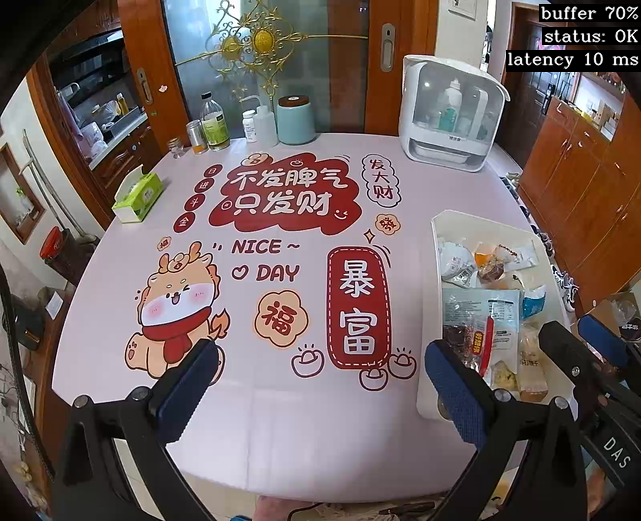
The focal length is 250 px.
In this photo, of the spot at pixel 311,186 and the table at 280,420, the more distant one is the spot at pixel 311,186.
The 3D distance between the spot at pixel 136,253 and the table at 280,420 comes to 18.2 inches.
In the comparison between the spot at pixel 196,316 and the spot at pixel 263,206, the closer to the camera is the spot at pixel 196,316.
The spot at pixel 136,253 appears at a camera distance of 17.5 inches.
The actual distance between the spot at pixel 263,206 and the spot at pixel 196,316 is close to 10.3 inches.
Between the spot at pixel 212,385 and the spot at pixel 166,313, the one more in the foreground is the spot at pixel 212,385.
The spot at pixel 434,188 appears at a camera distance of 20.4 inches.
